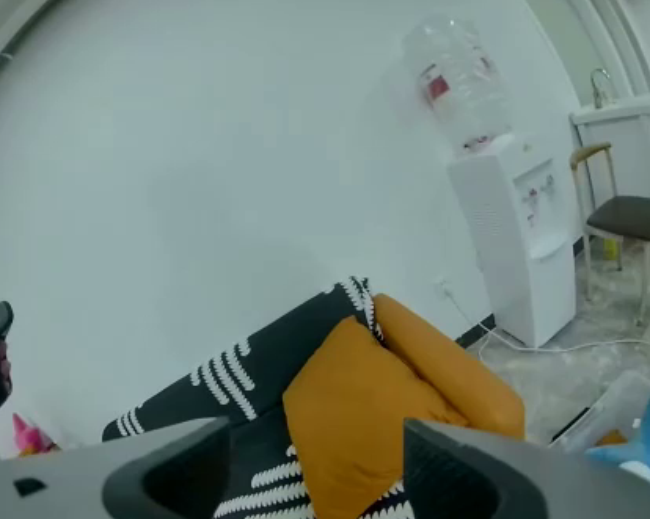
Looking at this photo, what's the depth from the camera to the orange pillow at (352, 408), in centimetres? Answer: 44.0 cm
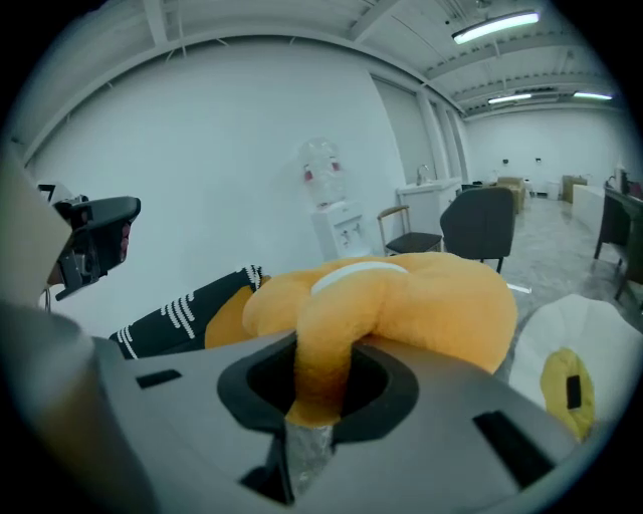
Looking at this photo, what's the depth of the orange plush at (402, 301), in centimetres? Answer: 8.3 cm
